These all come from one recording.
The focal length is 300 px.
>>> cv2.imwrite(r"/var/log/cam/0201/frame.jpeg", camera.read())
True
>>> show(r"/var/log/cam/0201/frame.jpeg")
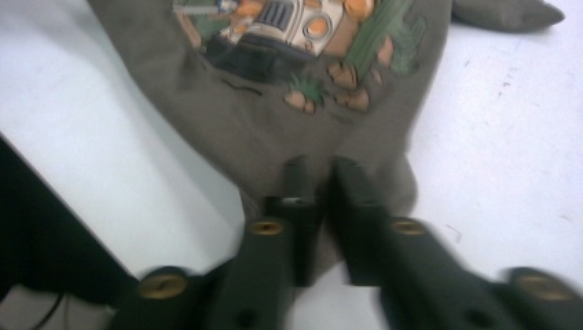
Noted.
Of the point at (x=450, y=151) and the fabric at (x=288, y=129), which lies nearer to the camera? fabric at (x=288, y=129)
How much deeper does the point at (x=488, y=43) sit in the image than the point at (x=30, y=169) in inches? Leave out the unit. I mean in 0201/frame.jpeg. 2.3
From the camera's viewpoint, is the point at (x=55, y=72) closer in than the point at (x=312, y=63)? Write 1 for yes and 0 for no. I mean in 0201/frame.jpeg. 0
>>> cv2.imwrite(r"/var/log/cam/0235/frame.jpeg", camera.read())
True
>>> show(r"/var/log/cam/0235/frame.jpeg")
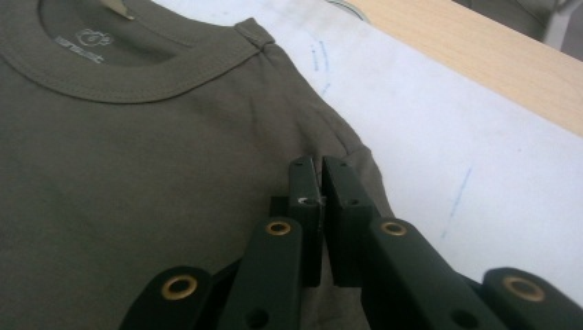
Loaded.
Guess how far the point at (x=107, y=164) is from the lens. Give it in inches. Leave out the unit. 4.4
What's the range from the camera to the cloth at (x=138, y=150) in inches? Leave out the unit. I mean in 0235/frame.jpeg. 4.6
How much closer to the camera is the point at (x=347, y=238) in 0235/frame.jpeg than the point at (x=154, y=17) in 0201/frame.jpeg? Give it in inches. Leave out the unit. 4.8
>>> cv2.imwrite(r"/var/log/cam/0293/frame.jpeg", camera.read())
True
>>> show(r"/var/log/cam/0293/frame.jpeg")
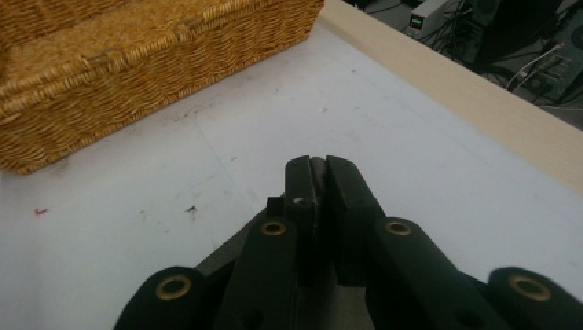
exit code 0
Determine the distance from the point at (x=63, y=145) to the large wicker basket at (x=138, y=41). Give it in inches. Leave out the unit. 4.9
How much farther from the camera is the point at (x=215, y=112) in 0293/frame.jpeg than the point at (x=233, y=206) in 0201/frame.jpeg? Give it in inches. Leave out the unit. 6.7
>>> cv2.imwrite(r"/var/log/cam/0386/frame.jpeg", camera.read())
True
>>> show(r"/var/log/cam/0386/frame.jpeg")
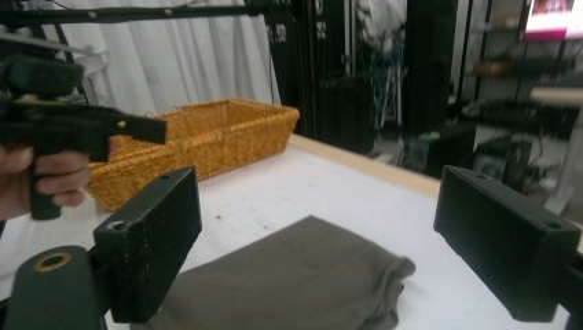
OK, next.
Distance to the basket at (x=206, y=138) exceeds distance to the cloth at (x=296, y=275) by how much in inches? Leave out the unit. 7.7
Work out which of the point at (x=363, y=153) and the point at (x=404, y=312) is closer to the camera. point at (x=404, y=312)
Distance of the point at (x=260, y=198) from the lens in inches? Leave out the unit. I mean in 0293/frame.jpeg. 9.6
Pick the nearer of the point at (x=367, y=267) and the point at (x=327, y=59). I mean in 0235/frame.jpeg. point at (x=367, y=267)
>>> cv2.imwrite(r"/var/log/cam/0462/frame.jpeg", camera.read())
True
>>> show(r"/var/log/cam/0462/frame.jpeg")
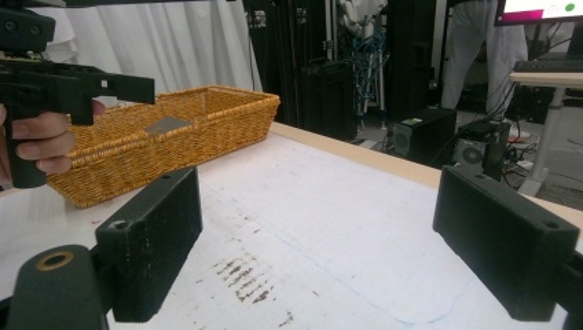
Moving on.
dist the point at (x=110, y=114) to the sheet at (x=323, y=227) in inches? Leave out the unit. 23.2
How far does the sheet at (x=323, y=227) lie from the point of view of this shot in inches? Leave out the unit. 13.5
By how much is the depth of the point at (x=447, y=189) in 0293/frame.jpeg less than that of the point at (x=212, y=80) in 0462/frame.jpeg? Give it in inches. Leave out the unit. 68.6
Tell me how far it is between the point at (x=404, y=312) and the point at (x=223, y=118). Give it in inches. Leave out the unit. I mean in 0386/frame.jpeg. 27.8
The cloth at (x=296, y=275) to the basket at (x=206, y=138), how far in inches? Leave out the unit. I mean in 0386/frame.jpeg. 11.5
